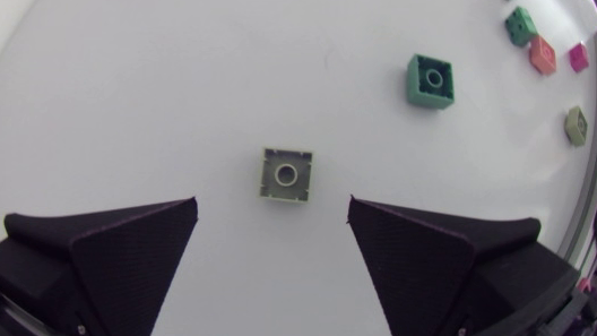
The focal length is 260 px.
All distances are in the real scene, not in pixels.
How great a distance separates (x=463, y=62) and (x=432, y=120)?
68 mm

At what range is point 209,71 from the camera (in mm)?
183

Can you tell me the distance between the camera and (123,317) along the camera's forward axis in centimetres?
5.0

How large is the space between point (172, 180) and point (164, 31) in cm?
14.0

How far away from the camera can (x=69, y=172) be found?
0.594ft

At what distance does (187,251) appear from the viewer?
6.76 inches

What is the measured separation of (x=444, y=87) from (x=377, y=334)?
0.19 meters

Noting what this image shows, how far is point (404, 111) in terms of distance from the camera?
175 millimetres

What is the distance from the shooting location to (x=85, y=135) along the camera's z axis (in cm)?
18.3

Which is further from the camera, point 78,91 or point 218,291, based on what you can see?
point 78,91

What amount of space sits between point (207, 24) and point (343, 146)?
15.5 cm

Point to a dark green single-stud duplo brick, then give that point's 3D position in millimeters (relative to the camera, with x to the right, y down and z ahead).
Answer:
(430, 79), at (98, -61, 163)

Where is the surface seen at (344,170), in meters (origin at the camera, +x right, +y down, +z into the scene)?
(0.031, 0.002, 0.173)

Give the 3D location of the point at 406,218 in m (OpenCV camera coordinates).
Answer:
(0.033, 0.016, 0.073)

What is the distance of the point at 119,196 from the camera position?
177mm

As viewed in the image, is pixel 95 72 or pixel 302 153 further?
pixel 95 72

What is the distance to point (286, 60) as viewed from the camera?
18.1cm

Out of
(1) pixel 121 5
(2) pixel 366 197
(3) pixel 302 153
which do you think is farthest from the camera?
(1) pixel 121 5

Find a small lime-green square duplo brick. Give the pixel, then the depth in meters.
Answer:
[288,174], 0.156 meters
